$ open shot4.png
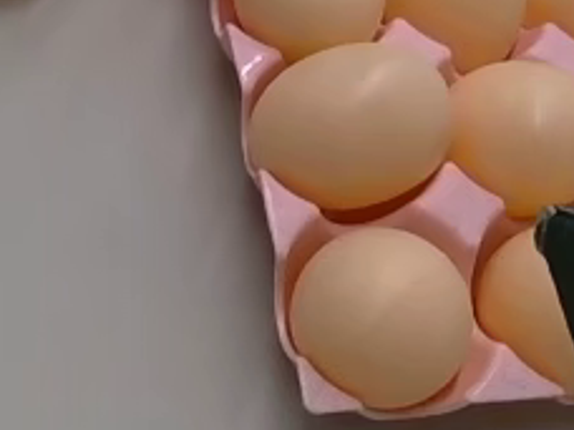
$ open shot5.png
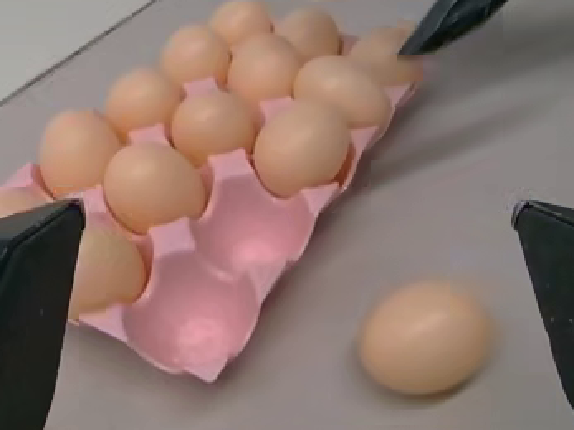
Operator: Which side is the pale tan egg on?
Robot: right
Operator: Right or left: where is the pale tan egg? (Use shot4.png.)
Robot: right
